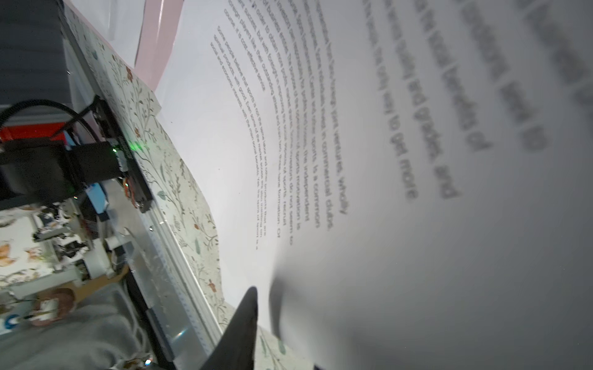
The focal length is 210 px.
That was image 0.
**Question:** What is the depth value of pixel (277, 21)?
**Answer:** About 102 millimetres.

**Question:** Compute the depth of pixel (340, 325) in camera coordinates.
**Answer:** 70 millimetres or so.

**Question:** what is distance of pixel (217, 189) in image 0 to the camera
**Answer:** It's 187 millimetres away.

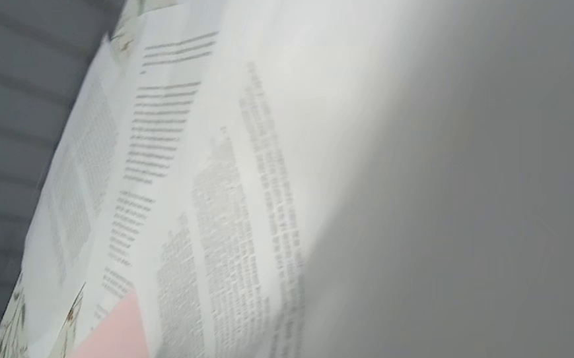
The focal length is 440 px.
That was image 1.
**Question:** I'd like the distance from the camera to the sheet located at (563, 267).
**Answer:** Roughly 136 millimetres from the viewpoint.

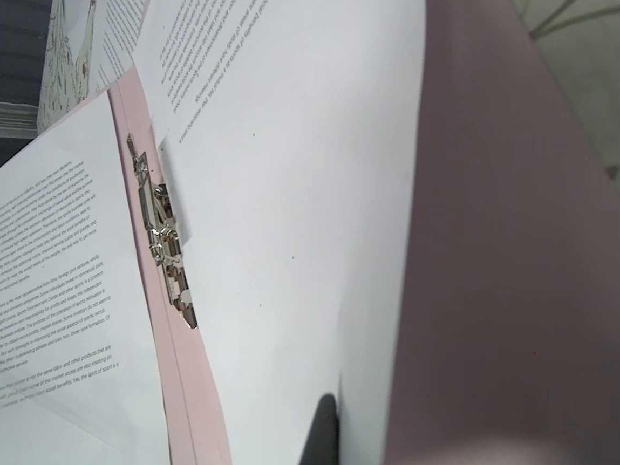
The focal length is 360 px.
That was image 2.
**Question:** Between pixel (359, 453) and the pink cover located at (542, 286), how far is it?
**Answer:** Just about 76 millimetres.

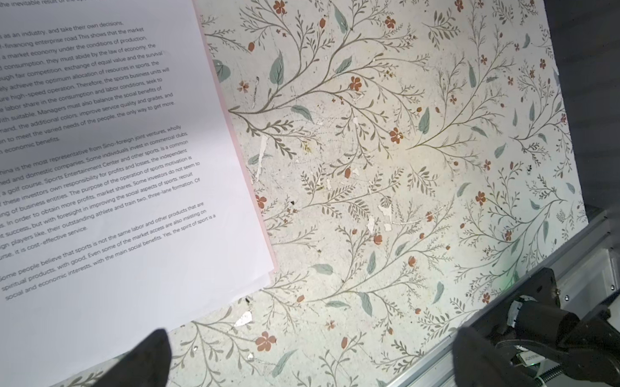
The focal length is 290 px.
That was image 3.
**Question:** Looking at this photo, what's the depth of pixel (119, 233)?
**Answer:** Close to 225 millimetres.

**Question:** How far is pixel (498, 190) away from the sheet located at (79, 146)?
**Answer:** Best guess: 488 millimetres.

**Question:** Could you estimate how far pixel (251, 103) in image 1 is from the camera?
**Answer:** Roughly 258 millimetres from the viewpoint.

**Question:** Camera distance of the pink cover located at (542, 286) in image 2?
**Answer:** 81 millimetres, roughly.

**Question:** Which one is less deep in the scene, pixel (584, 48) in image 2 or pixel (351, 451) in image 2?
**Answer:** Pixel (584, 48) in image 2, by the look of it.

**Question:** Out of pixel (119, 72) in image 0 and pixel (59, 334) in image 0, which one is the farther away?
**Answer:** I'd go with pixel (59, 334) in image 0.

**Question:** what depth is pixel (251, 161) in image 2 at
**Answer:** Depth: 160 millimetres.

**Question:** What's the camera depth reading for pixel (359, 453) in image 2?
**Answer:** The depth is 119 millimetres.

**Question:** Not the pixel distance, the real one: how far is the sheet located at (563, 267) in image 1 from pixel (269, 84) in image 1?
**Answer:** roughly 163 millimetres

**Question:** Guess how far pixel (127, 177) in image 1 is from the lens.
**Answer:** Somewhere near 377 millimetres.

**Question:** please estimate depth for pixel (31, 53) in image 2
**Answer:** 664 millimetres or so.

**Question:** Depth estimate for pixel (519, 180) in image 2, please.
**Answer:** Roughly 82 millimetres from the viewpoint.

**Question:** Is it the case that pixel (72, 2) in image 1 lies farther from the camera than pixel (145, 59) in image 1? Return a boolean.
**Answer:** True

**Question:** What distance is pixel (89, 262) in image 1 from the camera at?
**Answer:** Roughly 403 millimetres from the viewpoint.

